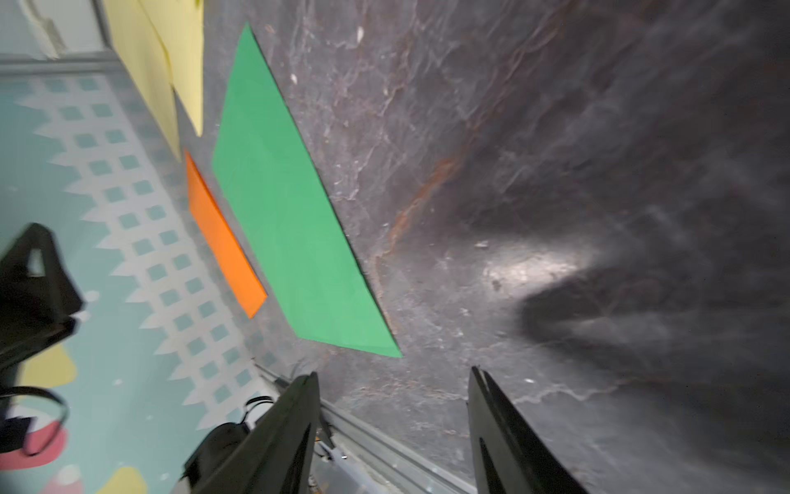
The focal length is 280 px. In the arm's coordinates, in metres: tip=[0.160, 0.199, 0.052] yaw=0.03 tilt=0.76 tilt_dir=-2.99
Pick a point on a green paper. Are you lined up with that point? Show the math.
Green paper: pixel (264, 170)
Spot straight below the gripper: (459, 322)
Offset right in the image ≈ -0.166 m
Offset up in the image ≈ 0.026 m
Image right, in the arm's axes = (cos(yaw), sin(yaw)) = (cos(0.03), sin(0.03)) = (1.000, 0.030)
Image up, in the arm's axes = (-sin(yaw), cos(yaw)) = (-0.030, 1.000)
Move = offset right × image right + offset up × image up = -0.166 × (1.000, 0.030) + 0.026 × (-0.030, 1.000) = (-0.167, 0.021) m
New position = tip + move = (0.160, 0.199) + (-0.167, 0.021) = (-0.007, 0.220) m
Length of the move = √((-0.167)² + 0.021²) = 0.168 m
Lined up (within 0.02 m)? 0.168 ≥ 0.02, so no
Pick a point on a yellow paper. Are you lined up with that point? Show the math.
Yellow paper: pixel (135, 38)
Spot straight below the gripper: (459, 322)
Offset right in the image ≈ -0.426 m
Offset up in the image ≈ 0.110 m
Image right, in the arm's axes = (cos(yaw), sin(yaw)) = (cos(0.03), sin(0.03)) = (1.000, 0.030)
Image up, in the arm's axes = (-sin(yaw), cos(yaw)) = (-0.030, 1.000)
Move = offset right × image right + offset up × image up = -0.426 × (1.000, 0.030) + 0.110 × (-0.030, 1.000) = (-0.429, 0.097) m
New position = tip + move = (0.160, 0.199) + (-0.429, 0.097) = (-0.269, 0.296) m
Length of the move = √((-0.429)² + 0.097²) = 0.440 m
Lined up (within 0.02 m)? 0.440 ≥ 0.02, so no
